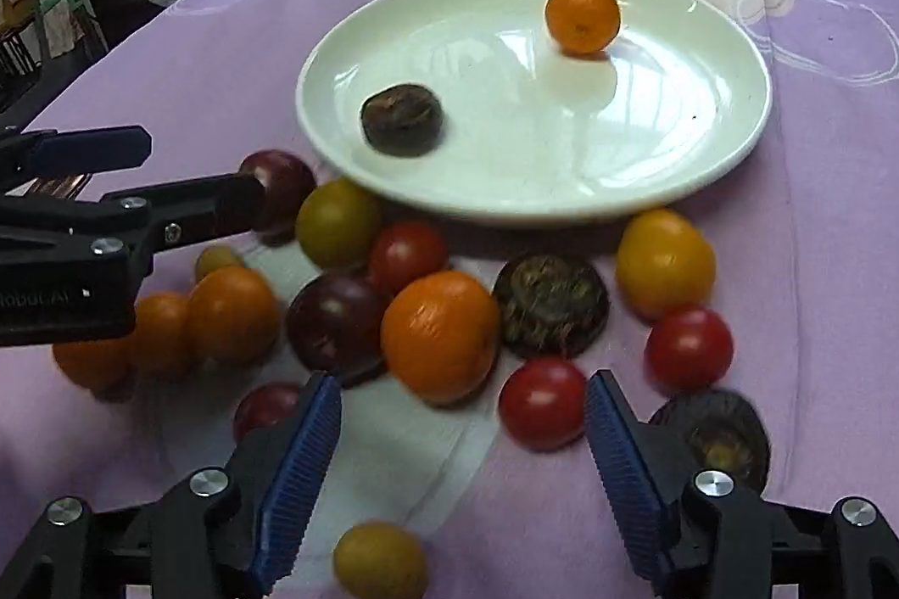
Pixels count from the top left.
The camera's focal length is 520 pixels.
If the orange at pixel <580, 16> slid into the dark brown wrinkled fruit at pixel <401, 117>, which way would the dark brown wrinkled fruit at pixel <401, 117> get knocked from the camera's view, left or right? left
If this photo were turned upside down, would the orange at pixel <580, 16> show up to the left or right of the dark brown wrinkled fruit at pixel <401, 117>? left
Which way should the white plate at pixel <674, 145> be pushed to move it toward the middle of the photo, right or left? left
